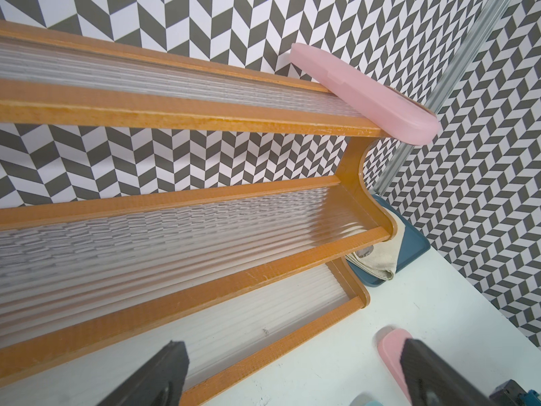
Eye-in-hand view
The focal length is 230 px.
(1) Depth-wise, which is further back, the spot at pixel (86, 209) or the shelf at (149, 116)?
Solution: the spot at pixel (86, 209)
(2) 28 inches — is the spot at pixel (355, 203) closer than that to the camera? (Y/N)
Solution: Y
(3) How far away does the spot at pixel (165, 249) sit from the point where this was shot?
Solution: about 22.0 centimetres
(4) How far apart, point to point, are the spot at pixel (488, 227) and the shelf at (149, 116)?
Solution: about 74.0 centimetres
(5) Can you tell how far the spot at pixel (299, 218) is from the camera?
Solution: about 29.9 centimetres
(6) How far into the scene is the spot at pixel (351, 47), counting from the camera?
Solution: about 38.2 centimetres
